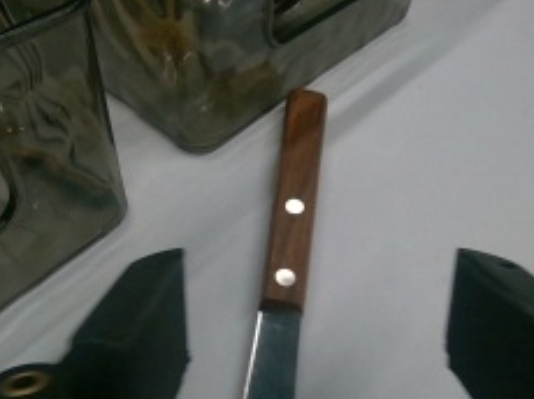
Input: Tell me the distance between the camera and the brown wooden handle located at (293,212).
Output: Approximately 6.5 inches
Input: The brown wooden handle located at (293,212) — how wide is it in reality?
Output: Approximately 0.6 inches
